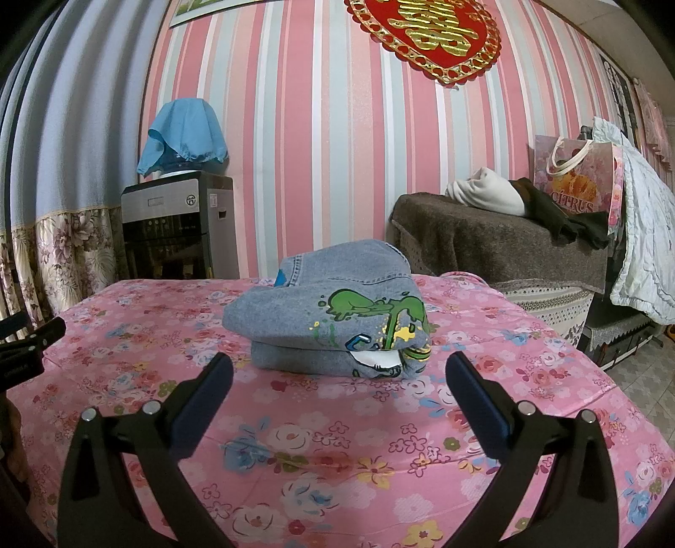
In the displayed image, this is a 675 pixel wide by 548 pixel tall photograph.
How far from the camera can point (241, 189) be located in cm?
98.5

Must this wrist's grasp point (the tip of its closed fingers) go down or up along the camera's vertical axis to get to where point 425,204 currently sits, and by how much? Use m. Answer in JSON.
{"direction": "up", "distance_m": 0.255}

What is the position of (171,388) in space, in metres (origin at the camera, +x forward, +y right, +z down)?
(0.227, -0.186, 0.124)

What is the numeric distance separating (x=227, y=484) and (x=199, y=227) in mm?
742

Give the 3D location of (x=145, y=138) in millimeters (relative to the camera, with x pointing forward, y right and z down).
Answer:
(870, -940, -679)

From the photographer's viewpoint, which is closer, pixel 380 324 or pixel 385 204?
pixel 380 324

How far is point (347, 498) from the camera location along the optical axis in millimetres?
130

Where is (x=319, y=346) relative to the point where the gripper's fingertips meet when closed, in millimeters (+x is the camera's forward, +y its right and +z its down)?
(120, -19, 32)

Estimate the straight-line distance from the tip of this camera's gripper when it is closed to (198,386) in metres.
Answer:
0.074

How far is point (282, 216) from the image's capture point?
3.364ft

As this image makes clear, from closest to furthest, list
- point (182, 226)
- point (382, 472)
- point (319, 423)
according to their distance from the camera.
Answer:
point (382, 472)
point (319, 423)
point (182, 226)

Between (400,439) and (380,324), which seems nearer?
(400,439)

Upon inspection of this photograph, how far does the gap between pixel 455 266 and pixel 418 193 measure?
1.630 ft

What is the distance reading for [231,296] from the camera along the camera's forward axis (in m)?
0.503

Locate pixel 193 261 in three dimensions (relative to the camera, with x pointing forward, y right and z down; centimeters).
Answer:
(78.3, -48.7, -5.2)

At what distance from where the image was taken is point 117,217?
80.4 centimetres

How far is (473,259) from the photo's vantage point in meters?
0.583

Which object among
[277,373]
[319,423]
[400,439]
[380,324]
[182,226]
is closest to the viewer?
[400,439]

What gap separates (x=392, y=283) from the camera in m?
0.340

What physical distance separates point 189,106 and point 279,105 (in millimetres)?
370

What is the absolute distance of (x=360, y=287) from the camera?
1.130 feet

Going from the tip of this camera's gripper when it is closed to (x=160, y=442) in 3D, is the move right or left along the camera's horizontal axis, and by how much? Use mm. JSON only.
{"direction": "left", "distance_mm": 50}

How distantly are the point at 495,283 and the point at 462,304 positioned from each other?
0.705 feet

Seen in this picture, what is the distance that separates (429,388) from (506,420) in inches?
7.83

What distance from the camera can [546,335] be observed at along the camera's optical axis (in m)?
0.290

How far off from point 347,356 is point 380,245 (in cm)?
24.8

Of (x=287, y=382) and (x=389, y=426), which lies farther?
(x=287, y=382)
